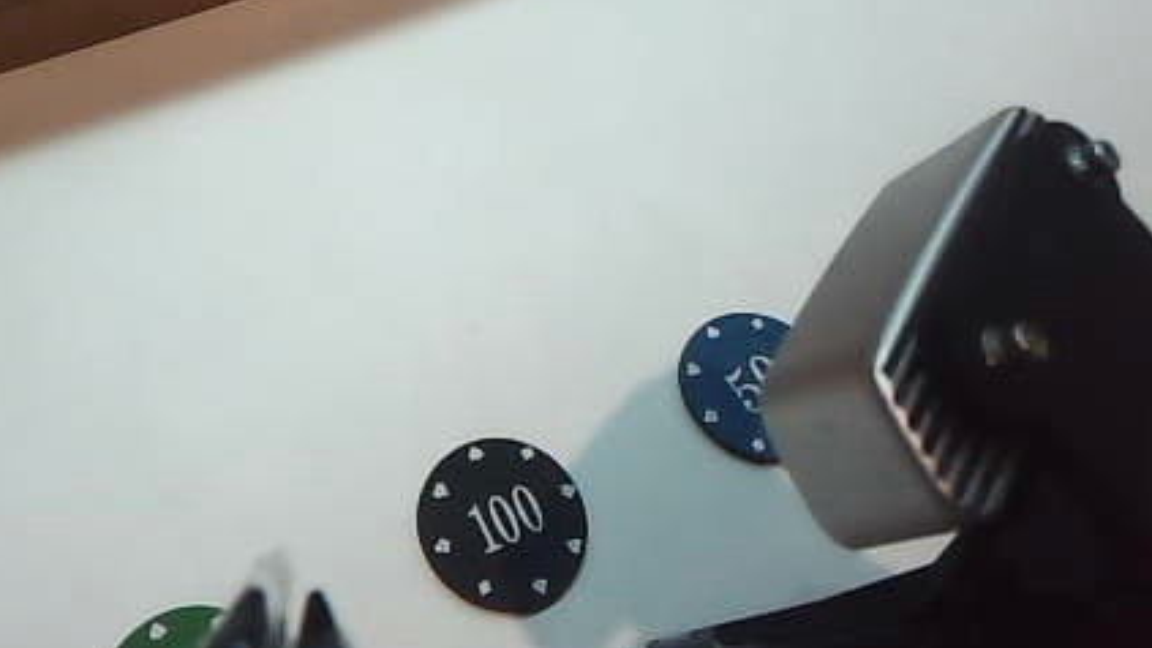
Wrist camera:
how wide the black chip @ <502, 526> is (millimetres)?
39 millimetres.
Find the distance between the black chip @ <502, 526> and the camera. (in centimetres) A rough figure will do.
28 centimetres.
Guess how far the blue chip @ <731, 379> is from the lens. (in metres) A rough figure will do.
0.30 metres.
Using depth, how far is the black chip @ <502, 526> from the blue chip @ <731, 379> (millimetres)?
70 millimetres.
